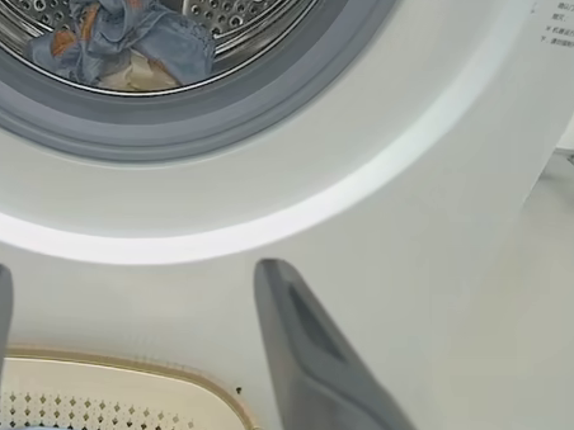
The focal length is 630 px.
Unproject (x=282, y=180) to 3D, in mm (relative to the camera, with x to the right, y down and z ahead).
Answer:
(-4, -25, 464)

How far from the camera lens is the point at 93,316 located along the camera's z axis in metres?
0.50

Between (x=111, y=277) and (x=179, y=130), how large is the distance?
5.38 inches

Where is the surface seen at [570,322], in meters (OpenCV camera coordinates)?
(0.420, 0.161, 1.096)

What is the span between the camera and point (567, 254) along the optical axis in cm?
127.3

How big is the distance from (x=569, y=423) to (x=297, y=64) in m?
0.70

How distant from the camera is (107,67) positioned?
49.7cm

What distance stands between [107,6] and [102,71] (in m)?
0.06

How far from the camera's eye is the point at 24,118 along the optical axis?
0.38 metres

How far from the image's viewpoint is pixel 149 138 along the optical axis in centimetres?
42.4

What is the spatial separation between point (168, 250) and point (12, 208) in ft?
0.40

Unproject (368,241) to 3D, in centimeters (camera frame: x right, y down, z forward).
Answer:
(5.6, 1.8, 48.3)

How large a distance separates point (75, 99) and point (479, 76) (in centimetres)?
25.7

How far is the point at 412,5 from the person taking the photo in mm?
403

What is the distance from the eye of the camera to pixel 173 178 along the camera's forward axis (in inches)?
17.36

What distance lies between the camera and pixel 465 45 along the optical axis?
16.53 inches

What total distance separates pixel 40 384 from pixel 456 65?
38.1 centimetres

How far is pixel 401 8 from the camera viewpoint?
15.88 inches
